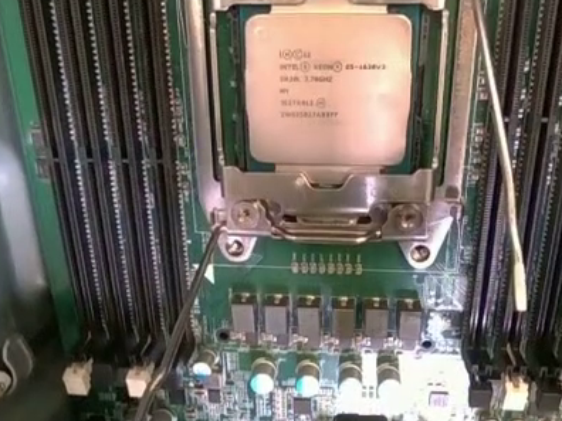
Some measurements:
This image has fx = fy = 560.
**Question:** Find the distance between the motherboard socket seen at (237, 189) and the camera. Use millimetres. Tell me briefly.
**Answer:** It's about 159 millimeters away.

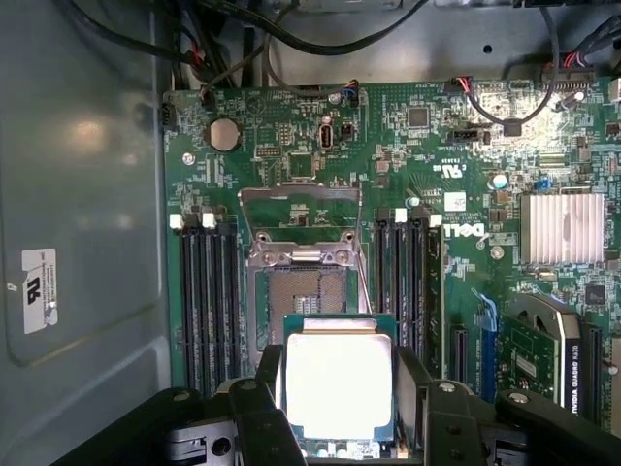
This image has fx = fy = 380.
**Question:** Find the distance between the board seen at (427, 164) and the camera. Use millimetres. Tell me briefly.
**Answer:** It's about 240 millimeters away.

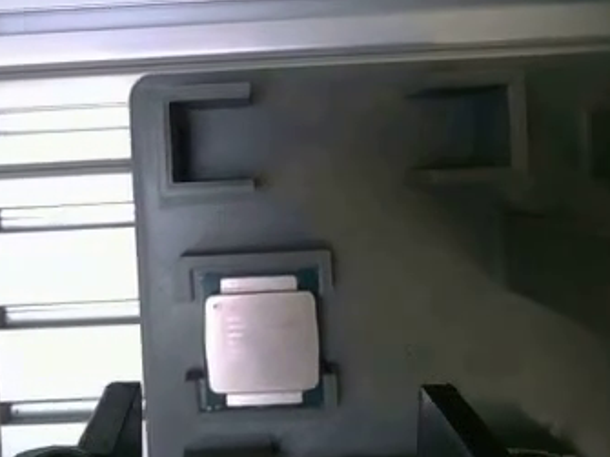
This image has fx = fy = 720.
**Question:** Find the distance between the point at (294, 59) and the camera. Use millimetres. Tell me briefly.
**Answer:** It's about 282 millimeters away.

